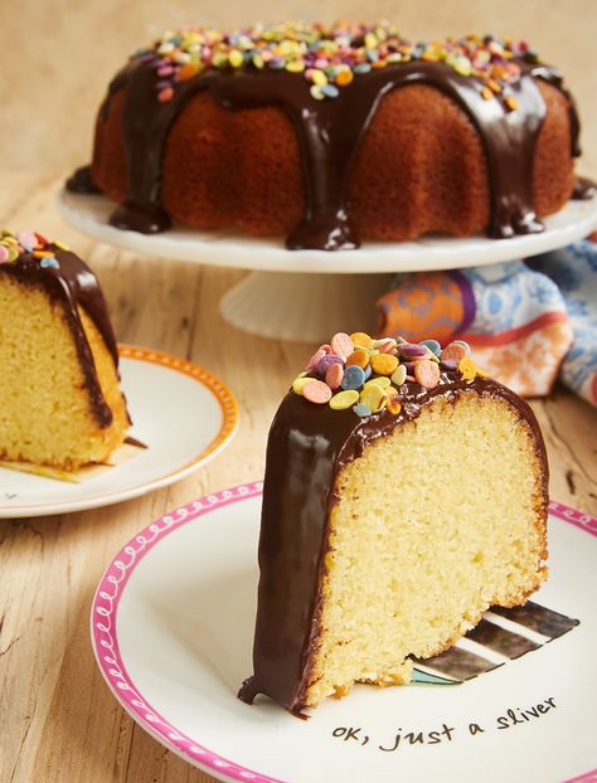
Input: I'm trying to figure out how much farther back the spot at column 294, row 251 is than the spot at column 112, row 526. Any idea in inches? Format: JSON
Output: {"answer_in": 4.7}
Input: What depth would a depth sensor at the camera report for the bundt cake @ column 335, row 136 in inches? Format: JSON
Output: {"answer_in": 35.0}
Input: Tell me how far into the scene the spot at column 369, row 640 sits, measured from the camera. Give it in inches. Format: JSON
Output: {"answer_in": 25.2}
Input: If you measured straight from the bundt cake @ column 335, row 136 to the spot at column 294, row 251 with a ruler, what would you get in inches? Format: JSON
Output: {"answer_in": 2.5}
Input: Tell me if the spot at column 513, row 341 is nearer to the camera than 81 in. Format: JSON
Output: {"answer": true}
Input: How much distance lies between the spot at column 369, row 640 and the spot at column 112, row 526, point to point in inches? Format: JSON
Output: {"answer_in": 6.6}
